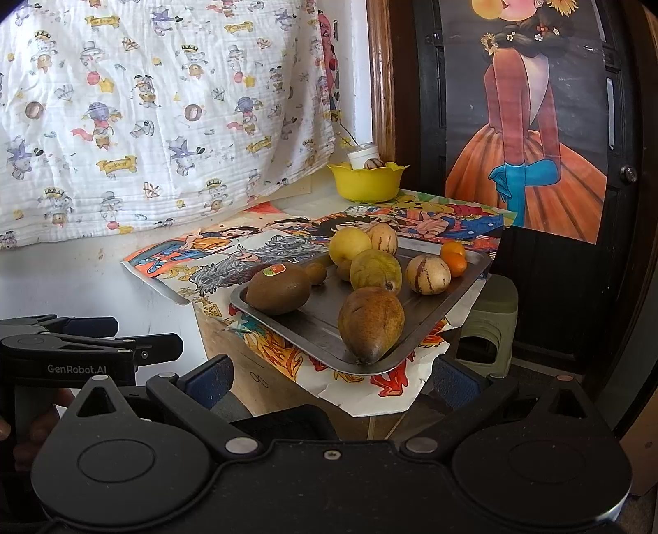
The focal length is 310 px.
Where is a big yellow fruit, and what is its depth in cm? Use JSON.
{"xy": [348, 243], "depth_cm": 38.4}
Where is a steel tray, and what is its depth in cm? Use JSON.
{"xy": [311, 327], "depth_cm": 28.5}
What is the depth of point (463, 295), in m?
0.315
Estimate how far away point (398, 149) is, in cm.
89.0
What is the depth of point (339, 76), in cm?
78.8
